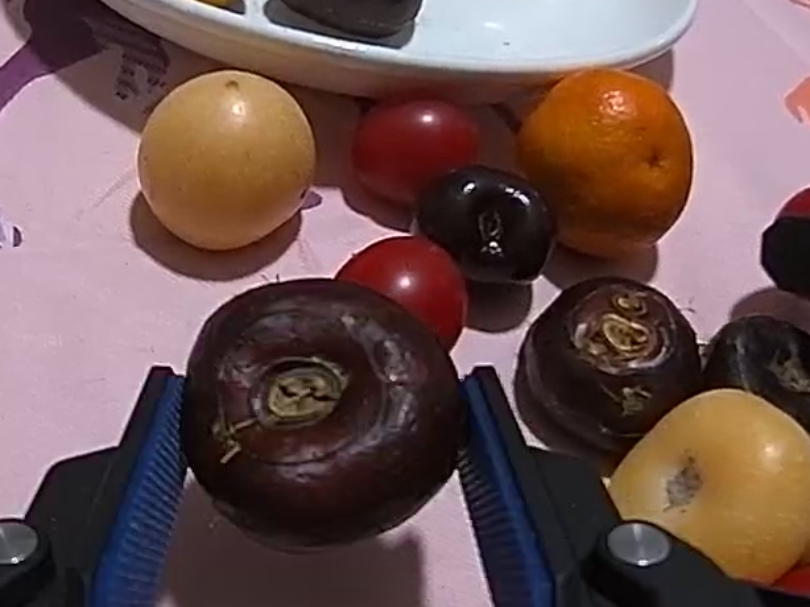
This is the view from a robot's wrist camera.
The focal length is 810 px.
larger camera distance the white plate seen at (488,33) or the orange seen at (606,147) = the white plate
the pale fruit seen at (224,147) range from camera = 17.3 centimeters
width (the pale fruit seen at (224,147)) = 4.0 centimeters
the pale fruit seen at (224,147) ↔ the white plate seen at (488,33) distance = 12.6 centimeters
